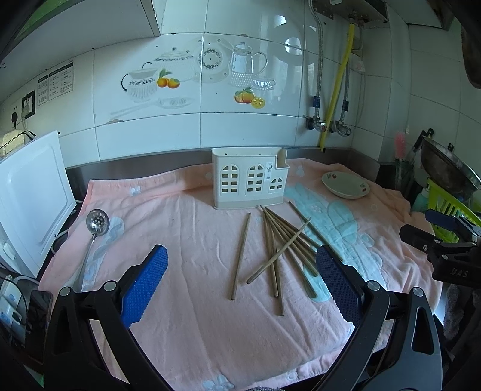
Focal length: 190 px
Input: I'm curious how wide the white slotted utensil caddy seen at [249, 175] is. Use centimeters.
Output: Approximately 18.8 centimeters.
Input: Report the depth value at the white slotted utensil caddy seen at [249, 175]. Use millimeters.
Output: Approximately 434 millimeters.
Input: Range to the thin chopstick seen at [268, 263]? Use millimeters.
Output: Approximately 314 millimeters.
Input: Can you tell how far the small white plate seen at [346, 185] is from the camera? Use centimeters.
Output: Approximately 60.5 centimeters.
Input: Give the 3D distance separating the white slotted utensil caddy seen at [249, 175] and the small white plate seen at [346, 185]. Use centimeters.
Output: Approximately 40.4 centimeters.
